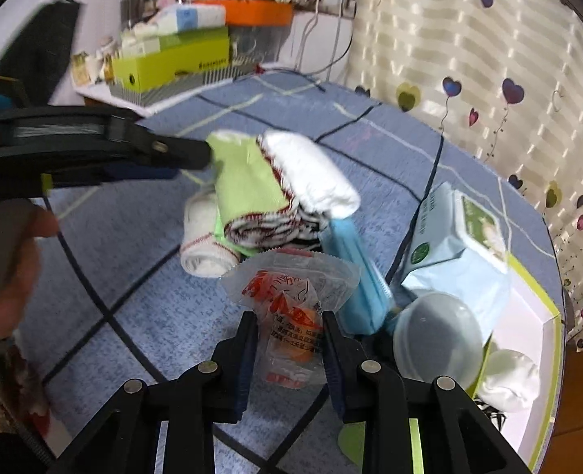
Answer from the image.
Which is further into the scene, the spot at 446,163 or the spot at 128,143? Tell me briefly. The spot at 446,163, by depth.
how far away is the spot at 363,430 from the camera in this shot
Use meters. Round it. Tell me briefly. About 0.10 metres.
Can you see the blue cloth? yes
